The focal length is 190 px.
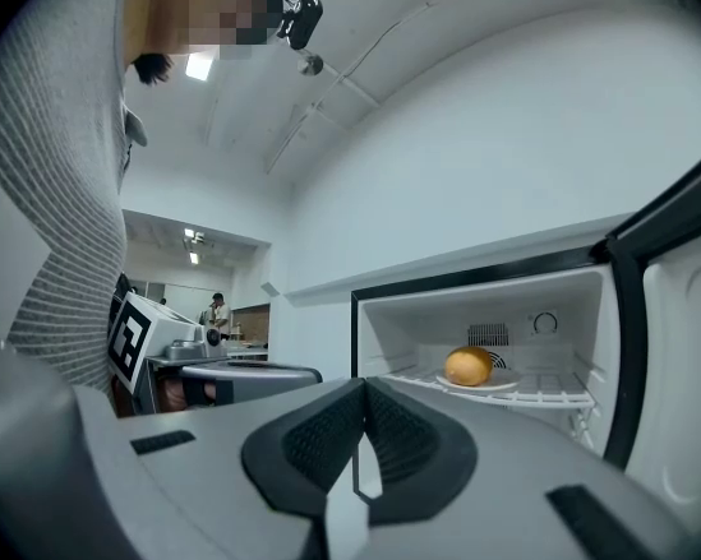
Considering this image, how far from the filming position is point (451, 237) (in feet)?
2.798

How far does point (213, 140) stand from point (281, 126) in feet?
3.067

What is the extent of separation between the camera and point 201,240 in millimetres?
3956

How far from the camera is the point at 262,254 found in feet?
12.507

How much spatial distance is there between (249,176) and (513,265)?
302.7 cm

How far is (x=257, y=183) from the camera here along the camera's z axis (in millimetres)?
2400

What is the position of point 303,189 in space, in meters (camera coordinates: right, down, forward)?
(-0.635, -1.205, 2.416)

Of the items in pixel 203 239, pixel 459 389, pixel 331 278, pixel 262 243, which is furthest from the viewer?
pixel 203 239

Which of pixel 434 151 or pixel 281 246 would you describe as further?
pixel 281 246

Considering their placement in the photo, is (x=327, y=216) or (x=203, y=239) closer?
(x=327, y=216)

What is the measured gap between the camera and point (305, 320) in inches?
82.53

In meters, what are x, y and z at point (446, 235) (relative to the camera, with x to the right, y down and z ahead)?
(0.470, -0.223, 0.875)

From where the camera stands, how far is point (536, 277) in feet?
0.522

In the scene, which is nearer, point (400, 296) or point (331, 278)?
point (400, 296)

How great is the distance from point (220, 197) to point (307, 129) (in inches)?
52.26

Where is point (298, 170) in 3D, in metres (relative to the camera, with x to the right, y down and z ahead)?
(-0.754, -1.558, 2.507)

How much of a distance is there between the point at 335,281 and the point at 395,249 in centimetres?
62.7

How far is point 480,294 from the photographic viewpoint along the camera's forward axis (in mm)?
236

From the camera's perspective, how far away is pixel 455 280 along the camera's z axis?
0.775ft

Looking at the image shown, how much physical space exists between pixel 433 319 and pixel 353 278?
1022 millimetres

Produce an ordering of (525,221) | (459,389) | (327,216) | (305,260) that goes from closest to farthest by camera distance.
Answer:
(459,389) → (525,221) → (327,216) → (305,260)

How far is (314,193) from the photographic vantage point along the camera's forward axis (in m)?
2.110

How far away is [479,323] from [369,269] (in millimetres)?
916
